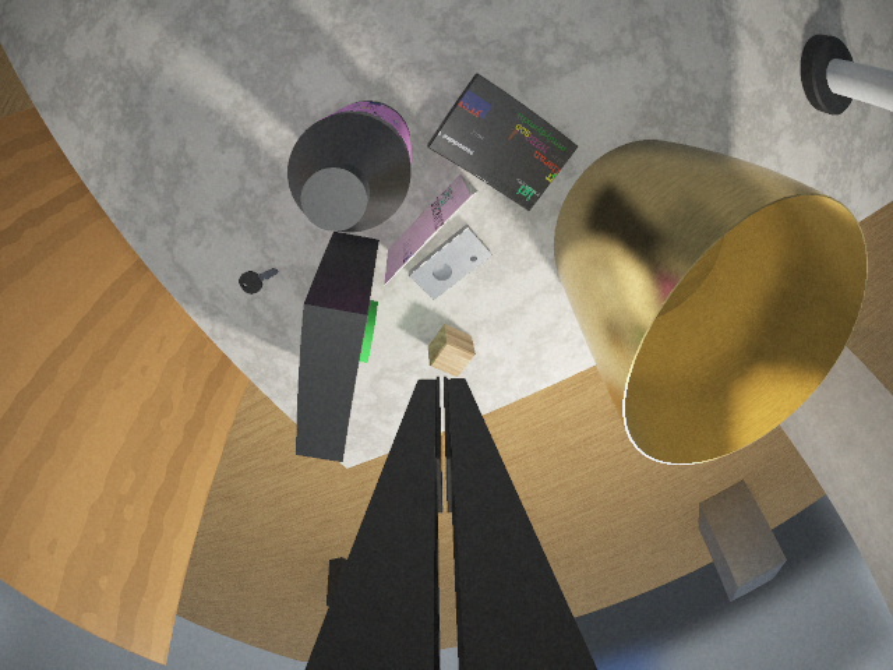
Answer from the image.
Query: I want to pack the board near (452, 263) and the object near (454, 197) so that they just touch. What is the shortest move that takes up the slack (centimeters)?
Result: 0.7 cm
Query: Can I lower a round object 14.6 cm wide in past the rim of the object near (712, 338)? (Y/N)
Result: Y
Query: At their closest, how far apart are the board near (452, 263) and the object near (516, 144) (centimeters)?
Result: 4.0 cm
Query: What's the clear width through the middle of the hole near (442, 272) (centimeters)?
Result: 1.7 cm
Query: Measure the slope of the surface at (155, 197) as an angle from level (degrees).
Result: 0°
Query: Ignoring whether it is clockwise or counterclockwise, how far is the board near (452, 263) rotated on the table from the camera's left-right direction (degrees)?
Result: 40°
